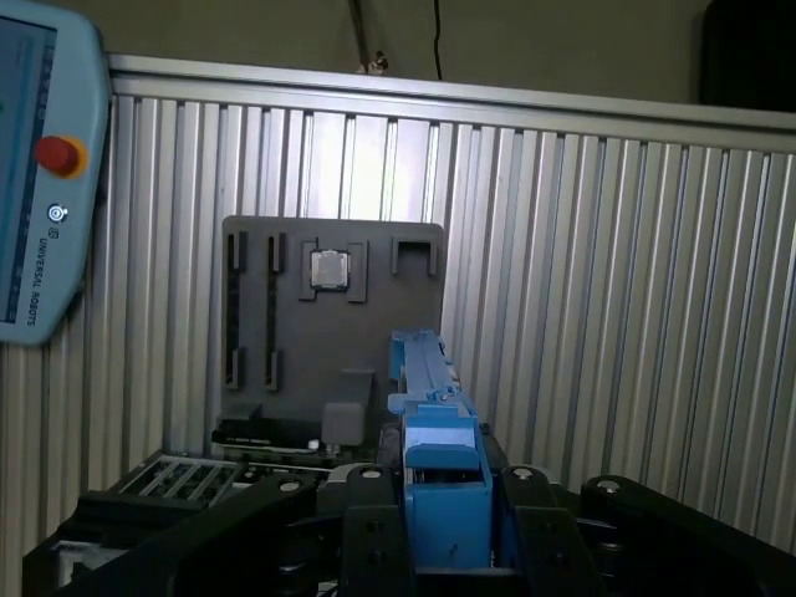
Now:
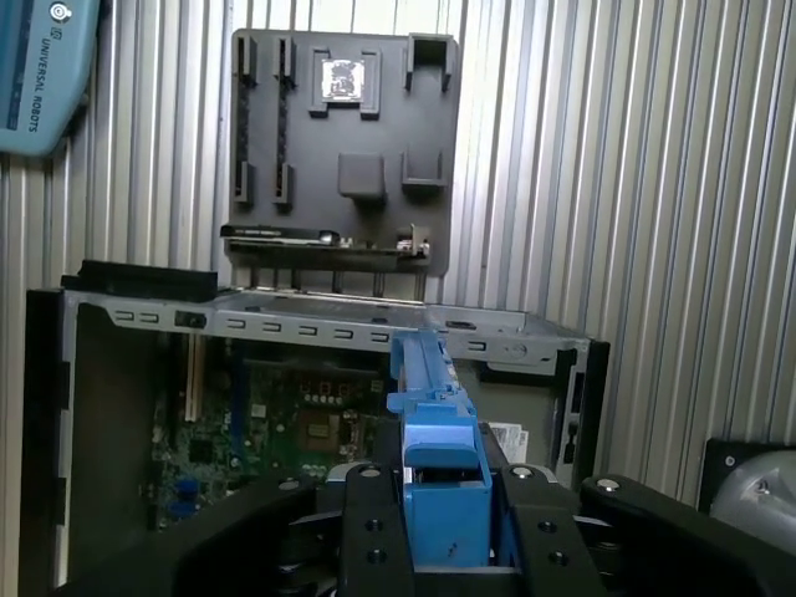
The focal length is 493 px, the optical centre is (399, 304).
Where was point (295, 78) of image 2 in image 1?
[284, 267]
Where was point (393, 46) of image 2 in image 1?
[380, 234]
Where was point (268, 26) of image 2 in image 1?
[257, 213]
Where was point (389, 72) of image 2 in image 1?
[376, 261]
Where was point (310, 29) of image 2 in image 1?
[299, 215]
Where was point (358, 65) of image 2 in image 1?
[345, 256]
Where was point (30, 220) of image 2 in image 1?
[28, 395]
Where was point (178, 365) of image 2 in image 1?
hidden
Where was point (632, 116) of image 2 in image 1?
[613, 295]
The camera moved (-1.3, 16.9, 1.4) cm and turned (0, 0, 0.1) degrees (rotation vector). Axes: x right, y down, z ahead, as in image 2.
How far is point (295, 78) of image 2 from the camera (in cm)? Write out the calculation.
In image 1: (284, 267)
Lens distortion: small
With the camera's turn undone = (284, 267) rotated by (0, 0, -0.1) degrees = (284, 267)
Disparity in y = 267 - 78 = 189 px
Pixels from centre = 267 - 304 = -37 px
Depth = (focal length * move down - pixels from centre * move ahead) / disparity = (493 * 16.9 - (-37) * 1.4) / 189 = (8331.7 - (-51.8)) / 189 = 8383.5 / 189 = 44.4 cm
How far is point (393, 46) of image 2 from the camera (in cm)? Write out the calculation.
In image 1: (380, 234)
Lens distortion: small
With the camera's turn undone = (380, 234) rotated by (0, 0, -0.1) degrees = (380, 234)
Disparity in y = 234 - 46 = 188 px
Pixels from centre = 234 - 304 = -70 px
Depth = (focal length * move down - pixels from centre * move ahead) / disparity = (493 * 16.9 - (-70) * 1.4) / 188 = (8331.7 - (-98)) / 188 = 8429.7 / 188 = 44.8 cm
